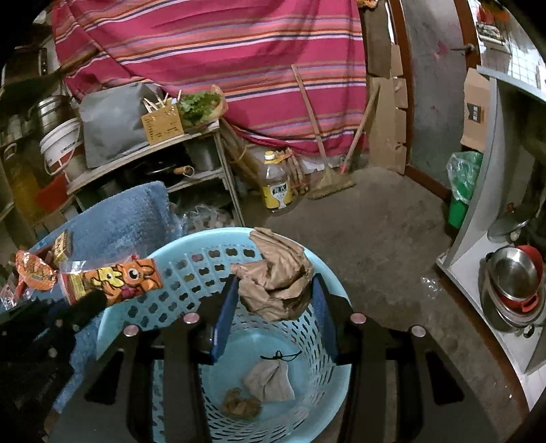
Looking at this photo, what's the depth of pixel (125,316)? 178 mm
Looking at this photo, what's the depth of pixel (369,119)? 1211 mm
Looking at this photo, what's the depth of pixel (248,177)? 1111 mm
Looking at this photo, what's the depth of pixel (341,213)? 1065 mm
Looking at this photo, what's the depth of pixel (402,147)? 1186 mm
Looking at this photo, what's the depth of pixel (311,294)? 115 mm
